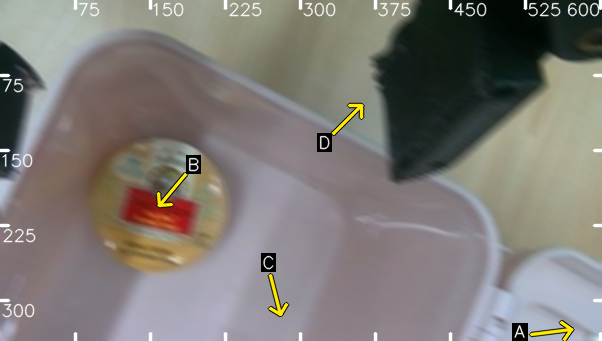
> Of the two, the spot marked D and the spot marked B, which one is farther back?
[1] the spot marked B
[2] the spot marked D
[2]
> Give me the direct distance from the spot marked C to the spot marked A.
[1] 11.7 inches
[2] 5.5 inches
[2]
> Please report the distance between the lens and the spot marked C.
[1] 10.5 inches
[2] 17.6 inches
[1]
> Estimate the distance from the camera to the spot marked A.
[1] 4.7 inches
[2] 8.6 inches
[2]
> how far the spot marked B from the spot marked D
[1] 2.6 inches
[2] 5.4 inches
[2]
